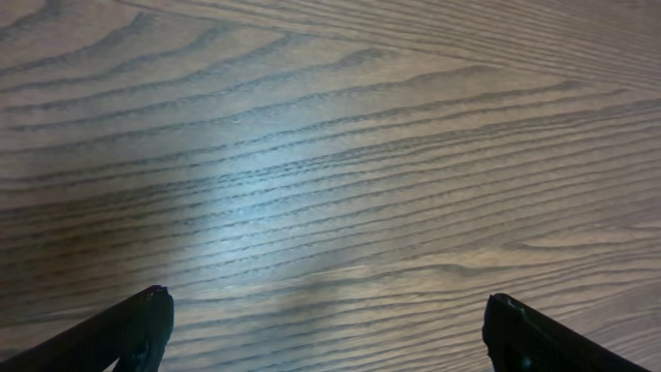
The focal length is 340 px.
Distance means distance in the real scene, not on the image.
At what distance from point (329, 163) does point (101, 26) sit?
0.372 ft

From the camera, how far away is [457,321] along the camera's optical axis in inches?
7.77

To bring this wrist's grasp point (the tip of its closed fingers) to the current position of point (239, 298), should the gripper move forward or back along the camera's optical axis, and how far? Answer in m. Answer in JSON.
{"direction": "forward", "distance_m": 0.054}

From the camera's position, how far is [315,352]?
16.1 centimetres

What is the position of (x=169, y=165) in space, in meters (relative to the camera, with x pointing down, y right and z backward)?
(-0.009, -0.069, -0.142)

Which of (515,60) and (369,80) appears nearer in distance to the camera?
(369,80)

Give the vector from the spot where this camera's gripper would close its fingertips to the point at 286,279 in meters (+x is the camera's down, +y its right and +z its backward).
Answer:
(0.010, -0.021, -0.063)

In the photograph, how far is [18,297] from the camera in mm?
118

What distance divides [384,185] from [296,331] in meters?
0.087

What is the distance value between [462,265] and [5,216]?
0.707 feet

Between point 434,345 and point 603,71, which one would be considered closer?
point 434,345

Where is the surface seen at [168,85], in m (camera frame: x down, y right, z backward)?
(-0.044, -0.071, -0.144)

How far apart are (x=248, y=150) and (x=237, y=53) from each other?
0.046 meters

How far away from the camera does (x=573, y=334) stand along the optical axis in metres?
0.068

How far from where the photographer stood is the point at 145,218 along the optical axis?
0.448ft

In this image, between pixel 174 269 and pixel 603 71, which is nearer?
pixel 174 269

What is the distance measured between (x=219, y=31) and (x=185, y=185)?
0.073 meters

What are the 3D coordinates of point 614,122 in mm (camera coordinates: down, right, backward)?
(-55, 240, -283)

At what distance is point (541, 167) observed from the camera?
24.0cm

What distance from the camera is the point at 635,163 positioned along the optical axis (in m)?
0.292

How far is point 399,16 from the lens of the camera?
7.80 inches

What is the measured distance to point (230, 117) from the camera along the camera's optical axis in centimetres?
15.4

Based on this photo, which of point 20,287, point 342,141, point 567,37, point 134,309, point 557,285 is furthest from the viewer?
point 567,37

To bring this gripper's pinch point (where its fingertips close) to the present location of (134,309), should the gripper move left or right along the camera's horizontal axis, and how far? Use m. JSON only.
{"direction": "left", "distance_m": 0.045}

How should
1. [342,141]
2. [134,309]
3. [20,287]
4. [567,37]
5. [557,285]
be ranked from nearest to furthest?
[134,309] → [20,287] → [342,141] → [557,285] → [567,37]

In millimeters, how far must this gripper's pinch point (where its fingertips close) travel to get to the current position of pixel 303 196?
77

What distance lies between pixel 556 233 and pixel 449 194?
10.3 centimetres
